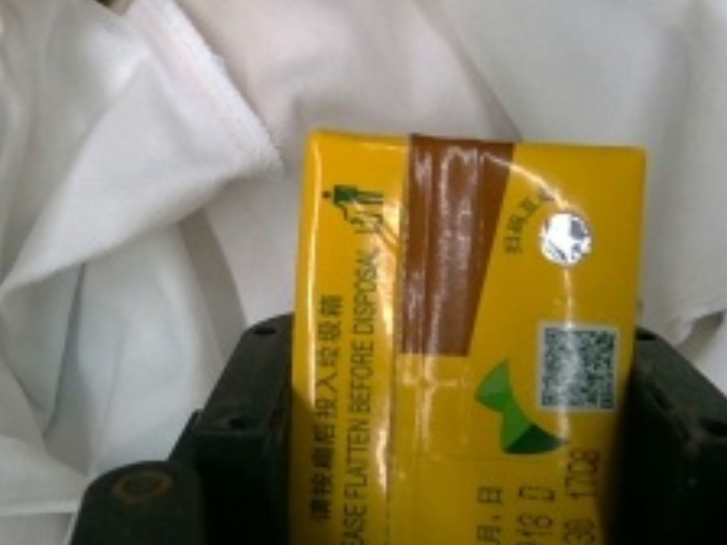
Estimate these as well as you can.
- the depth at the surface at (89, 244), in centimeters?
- 17.4 centimeters
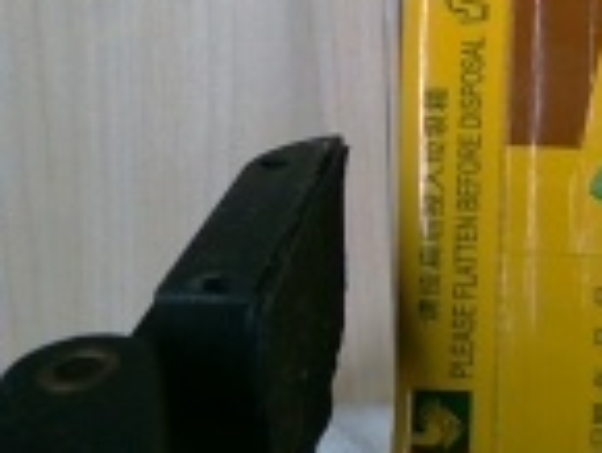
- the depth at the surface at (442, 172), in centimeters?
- 9.5 centimeters
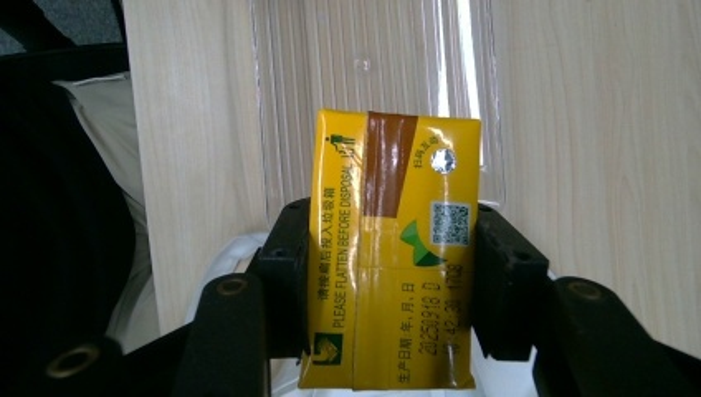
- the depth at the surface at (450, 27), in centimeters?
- 30.7 centimeters
